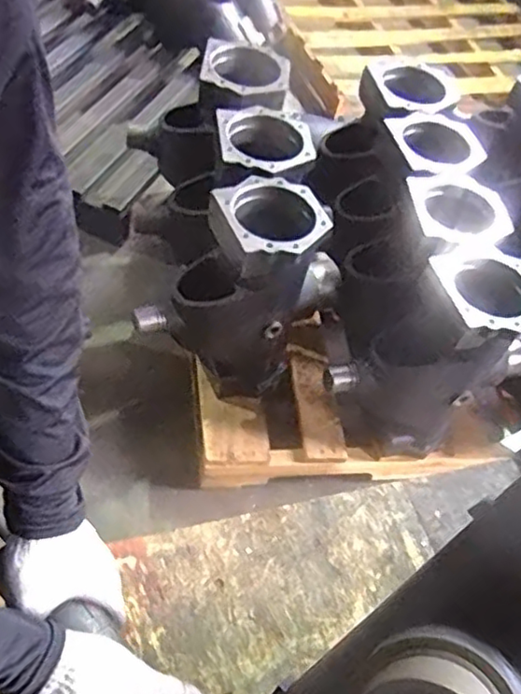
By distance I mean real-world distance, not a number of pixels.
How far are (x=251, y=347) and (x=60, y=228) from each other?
950 millimetres

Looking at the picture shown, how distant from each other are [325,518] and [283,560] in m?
0.088

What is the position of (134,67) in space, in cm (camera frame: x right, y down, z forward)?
(-42.9, -91.7, 234.6)

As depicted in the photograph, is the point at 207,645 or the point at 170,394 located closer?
the point at 207,645

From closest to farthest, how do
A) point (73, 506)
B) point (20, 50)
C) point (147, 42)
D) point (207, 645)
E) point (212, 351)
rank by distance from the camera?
point (20, 50)
point (73, 506)
point (207, 645)
point (212, 351)
point (147, 42)

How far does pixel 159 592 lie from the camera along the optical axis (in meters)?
0.731

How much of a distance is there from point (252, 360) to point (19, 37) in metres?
1.040

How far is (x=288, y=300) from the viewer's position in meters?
1.307

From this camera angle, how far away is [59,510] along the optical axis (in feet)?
1.477

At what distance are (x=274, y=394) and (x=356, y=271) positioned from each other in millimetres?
429

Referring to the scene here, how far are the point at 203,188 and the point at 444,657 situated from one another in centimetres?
112.3

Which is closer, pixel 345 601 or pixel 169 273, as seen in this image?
pixel 345 601

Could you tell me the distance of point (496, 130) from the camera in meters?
1.768

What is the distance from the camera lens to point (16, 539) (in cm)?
44.6

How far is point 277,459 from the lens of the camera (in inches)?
53.18

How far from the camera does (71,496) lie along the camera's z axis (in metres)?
0.462

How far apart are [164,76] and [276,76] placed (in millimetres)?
976

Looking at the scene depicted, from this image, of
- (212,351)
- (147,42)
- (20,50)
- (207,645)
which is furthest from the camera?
(147,42)

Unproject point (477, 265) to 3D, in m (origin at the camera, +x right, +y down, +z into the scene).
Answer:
(0.389, -0.136, 1.205)

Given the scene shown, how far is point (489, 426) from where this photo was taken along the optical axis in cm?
160.7

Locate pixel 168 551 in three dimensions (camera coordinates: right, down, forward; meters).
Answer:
(-0.116, 0.259, 0.767)

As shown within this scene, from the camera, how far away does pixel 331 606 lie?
0.755 meters

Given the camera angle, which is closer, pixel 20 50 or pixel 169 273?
pixel 20 50
